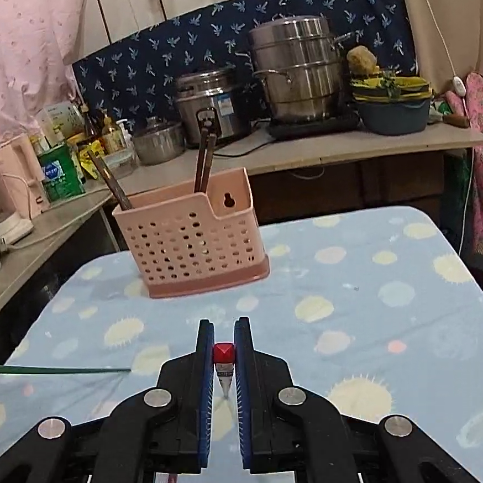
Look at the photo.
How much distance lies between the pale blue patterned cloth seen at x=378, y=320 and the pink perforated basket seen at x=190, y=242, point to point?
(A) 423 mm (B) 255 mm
(B) 255 mm
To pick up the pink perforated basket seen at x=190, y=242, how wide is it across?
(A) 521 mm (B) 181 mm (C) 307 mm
(B) 181 mm
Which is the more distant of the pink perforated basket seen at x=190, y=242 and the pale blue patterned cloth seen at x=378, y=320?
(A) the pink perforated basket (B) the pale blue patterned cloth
(A) the pink perforated basket
